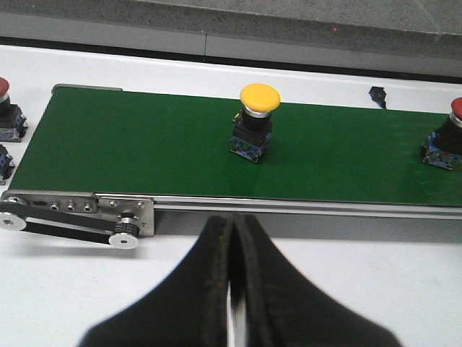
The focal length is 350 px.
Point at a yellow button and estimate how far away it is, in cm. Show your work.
Position in the image: (258, 97)
Edge pixels: (240, 98), (279, 98)
Span in the image = 279 − 240 = 39 px
Physical span ≈ 3.6 cm
Depth = focal length × physical span / span in the image = 350 × 3.6 / 39 = 32.3 cm
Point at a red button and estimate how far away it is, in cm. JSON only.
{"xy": [3, 83], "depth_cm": 39.7}
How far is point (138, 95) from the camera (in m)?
0.42
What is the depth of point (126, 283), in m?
0.34
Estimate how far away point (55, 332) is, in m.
0.30
